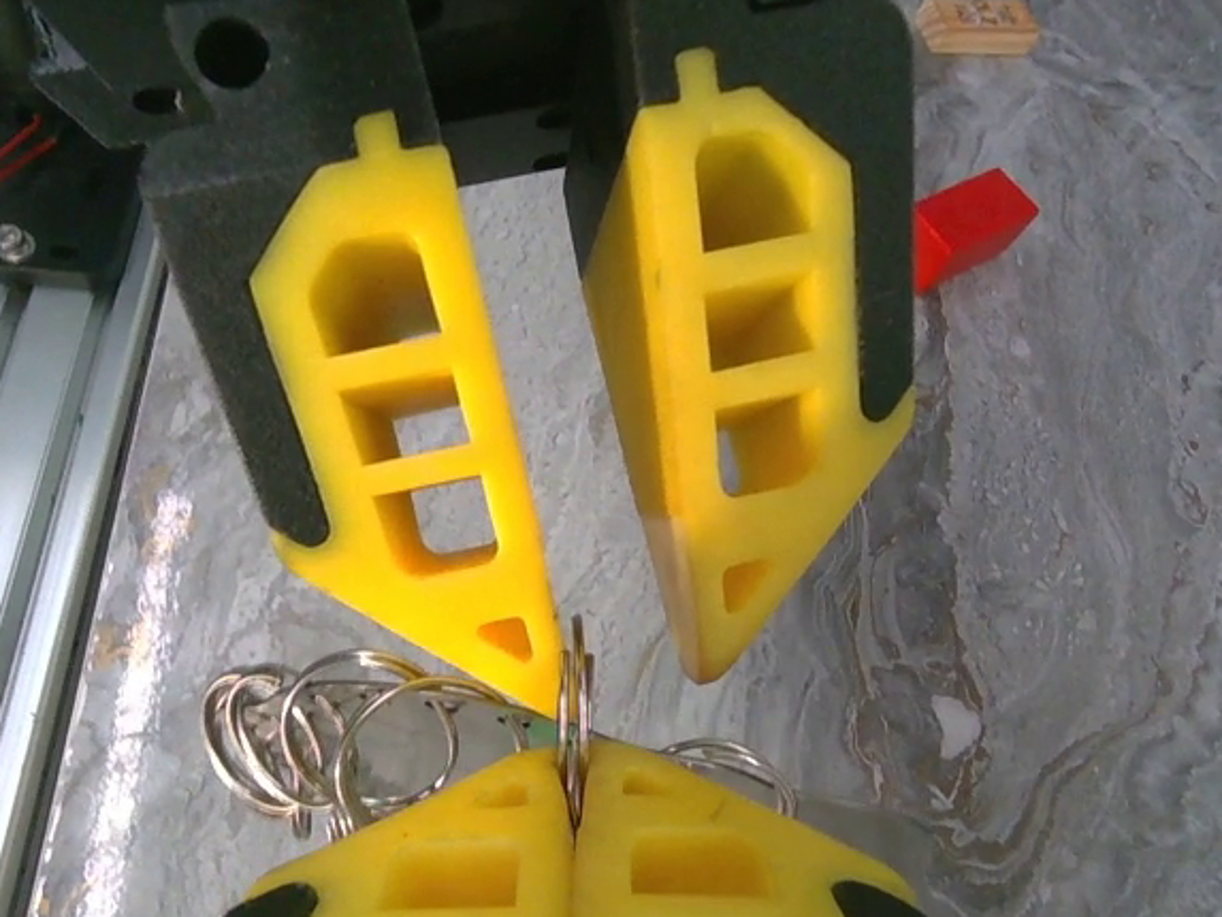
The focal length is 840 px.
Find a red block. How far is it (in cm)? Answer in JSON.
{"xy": [971, 220], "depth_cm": 36.0}
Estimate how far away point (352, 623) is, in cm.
27.4
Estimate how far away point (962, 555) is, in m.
0.322
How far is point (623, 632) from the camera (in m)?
0.288
